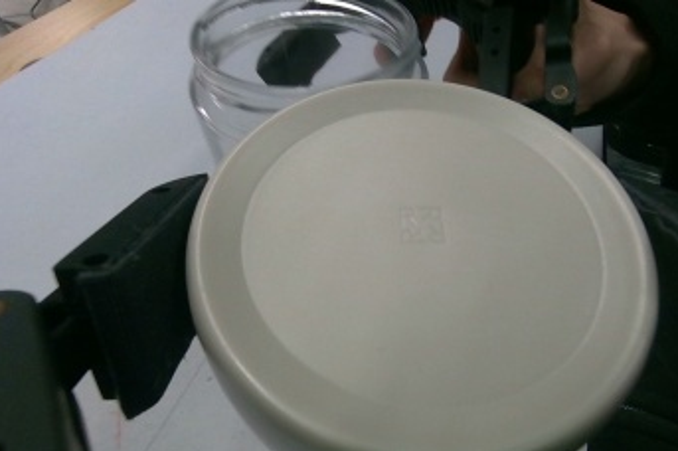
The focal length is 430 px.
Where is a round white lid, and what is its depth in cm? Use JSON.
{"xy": [420, 268], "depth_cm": 7.4}
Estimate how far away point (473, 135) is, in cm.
8.9
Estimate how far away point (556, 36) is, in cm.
15.6
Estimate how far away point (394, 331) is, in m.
0.07
